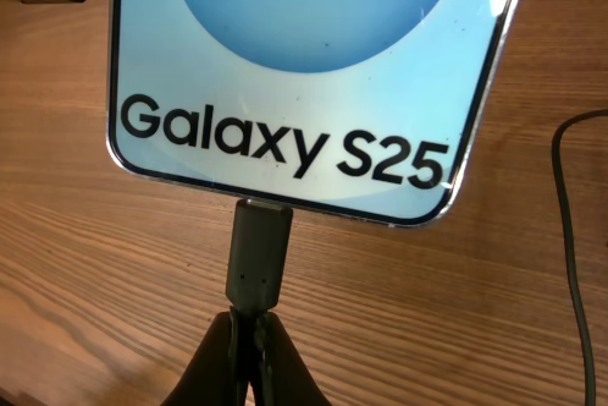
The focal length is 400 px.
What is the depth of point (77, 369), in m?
0.420
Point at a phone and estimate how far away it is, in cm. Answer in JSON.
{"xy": [302, 73], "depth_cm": 7.1}
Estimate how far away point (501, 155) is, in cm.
27.2
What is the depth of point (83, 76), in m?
0.481
